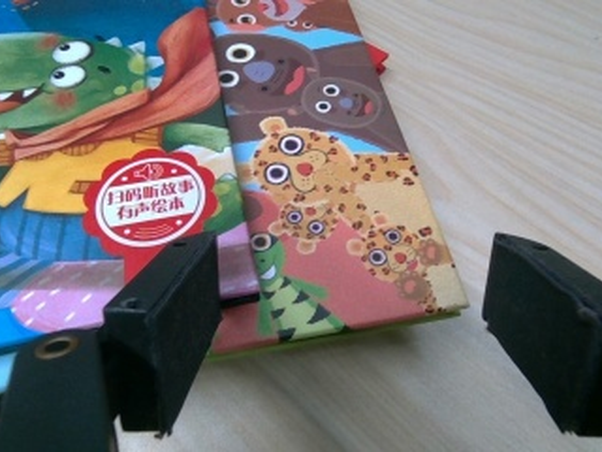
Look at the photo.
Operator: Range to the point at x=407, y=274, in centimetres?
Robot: 11.8
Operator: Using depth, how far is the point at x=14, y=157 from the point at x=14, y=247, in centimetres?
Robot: 3.4
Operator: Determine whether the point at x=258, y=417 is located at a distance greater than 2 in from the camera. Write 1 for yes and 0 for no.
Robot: 1
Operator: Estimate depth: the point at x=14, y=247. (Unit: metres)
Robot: 0.100
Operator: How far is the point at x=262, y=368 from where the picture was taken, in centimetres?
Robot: 13.4
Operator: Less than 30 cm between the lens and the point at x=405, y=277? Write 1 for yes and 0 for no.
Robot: 1
